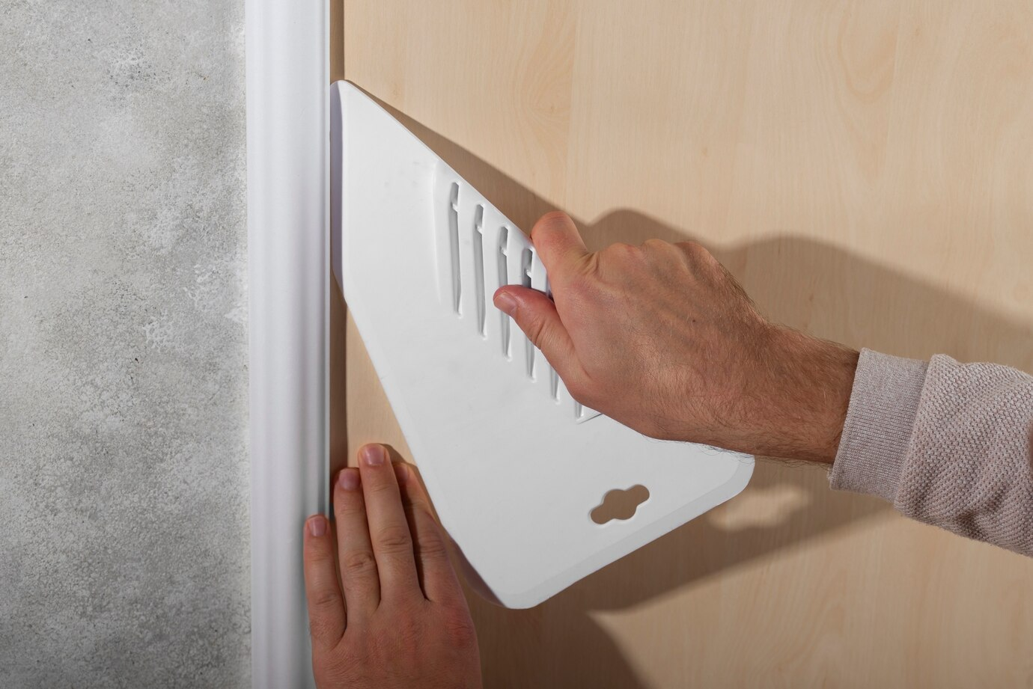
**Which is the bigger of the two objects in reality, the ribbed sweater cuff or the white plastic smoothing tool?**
the white plastic smoothing tool

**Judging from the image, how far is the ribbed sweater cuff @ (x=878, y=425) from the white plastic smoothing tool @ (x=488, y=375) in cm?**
roughly 20.1 cm

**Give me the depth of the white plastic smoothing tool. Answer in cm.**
roughly 54.0 cm

